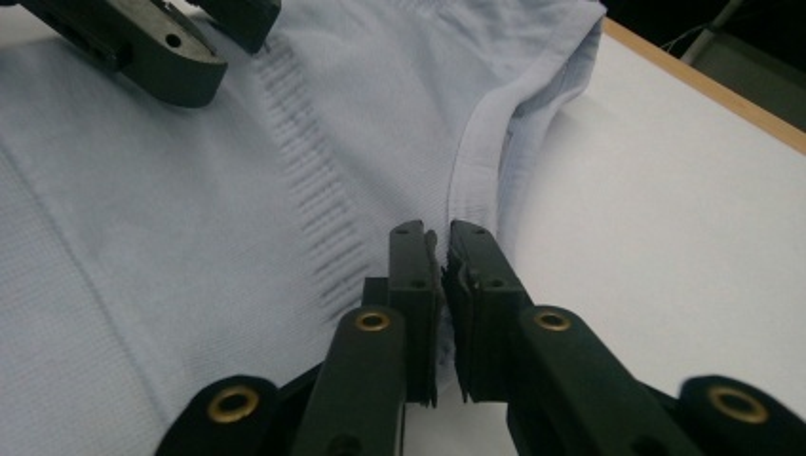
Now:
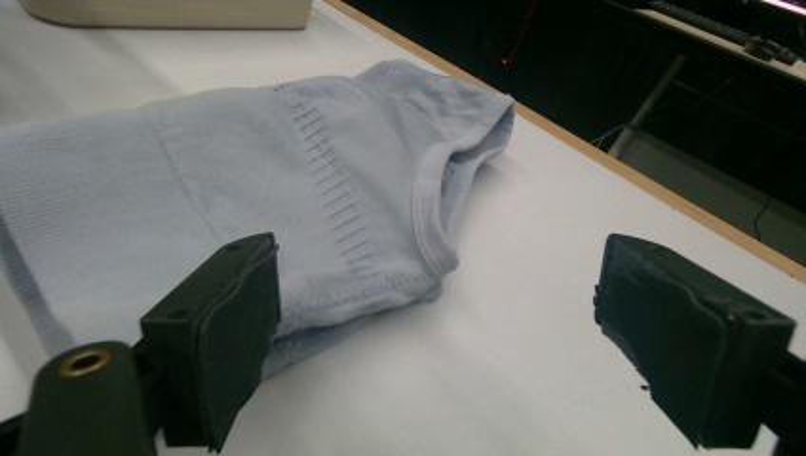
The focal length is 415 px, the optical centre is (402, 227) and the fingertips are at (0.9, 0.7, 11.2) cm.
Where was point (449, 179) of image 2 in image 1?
[506, 148]
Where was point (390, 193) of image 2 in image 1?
[413, 201]
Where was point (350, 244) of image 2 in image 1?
[344, 295]
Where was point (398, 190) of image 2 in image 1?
[426, 195]
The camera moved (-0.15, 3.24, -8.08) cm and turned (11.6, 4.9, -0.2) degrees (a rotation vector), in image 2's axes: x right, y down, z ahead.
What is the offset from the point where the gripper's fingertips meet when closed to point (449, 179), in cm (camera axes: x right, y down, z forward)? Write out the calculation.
Same point in image 1: (506, 148)
Lens distortion: small
Without the rotation = (506, 148) rotated by (-11.6, -4.9, 0.2) degrees = (468, 234)
Disparity in y = 234 − 179 = 55 px
Pixels from centre = 234 − 227 = 7 px
Depth = (focal length × move down − pixels from centre × move ahead) / disparity = (415 × 3.24 − 7 × (-8.08)) / 55 = (1344.6 − (-56.56)) / 55 = 1401.16 / 55 = 25.5 cm
Right of the camera = (x − centre x) × depth / focal length = (449 − 402) × 25.5 / 415 = 2.9 cm
Down from the camera = (y − centre y) × depth / focal length = (179 − 227) × 25.5 / 415 = -2.9 cm
From the fingertips = (right, down, depth) − fingertips = (2.9, -2.9, 25.5) − (0.9, 0.7, 11.2) = (2.0, -3.6, 14.3) cm
Between the fingers? no
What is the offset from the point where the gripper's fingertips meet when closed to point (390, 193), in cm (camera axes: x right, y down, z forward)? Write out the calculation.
Same point in image 1: (413, 201)
Lens distortion: small
Without the rotation = (413, 201) rotated by (-11.6, -4.9, 0.2) degrees = (377, 285)
Disparity in y = 285 − 193 = 92 px
Pixels from centre = 285 − 227 = 58 px
Depth = (focal length × move down − pixels from centre × move ahead) / disparity = (415 × 3.24 − 58 × (-8.08)) / 92 = (1344.6 − (-468.64)) / 92 = 1813.24 / 92 = 19.7 cm
Right of the camera = (x − centre x) × depth / focal length = (390 − 402) × 19.7 / 415 = -0.6 cm
Down from the camera = (y − centre y) × depth / focal length = (193 − 227) × 19.7 / 415 = -1.6 cm
From the fingertips = (right, down, depth) − fingertips = (-0.6, -1.6, 19.7) − (0.9, 0.7, 11.2) = (-1.5, -2.3, 8.5) cm
Between the fingers? no
